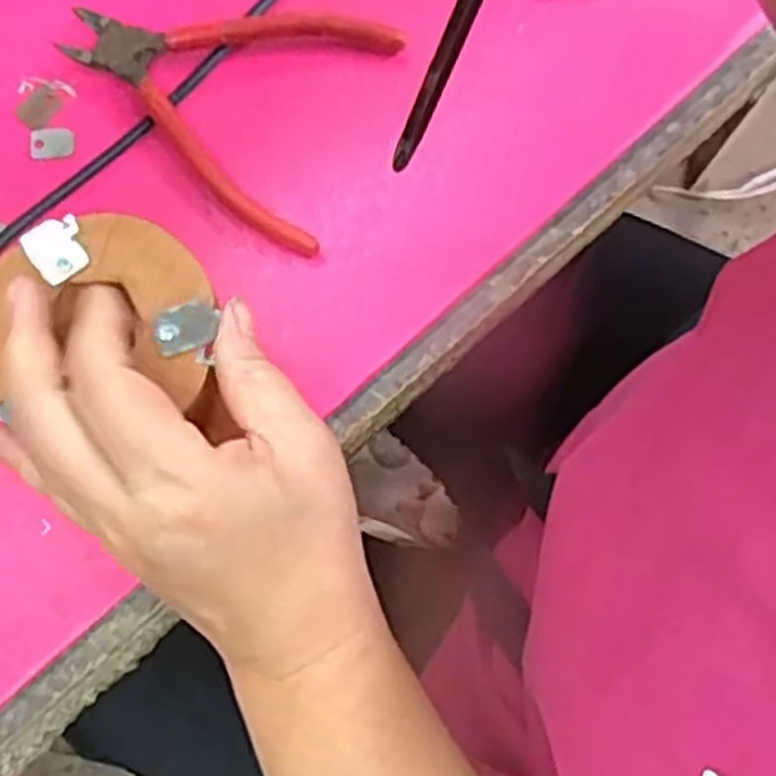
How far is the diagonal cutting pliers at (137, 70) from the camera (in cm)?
40.5
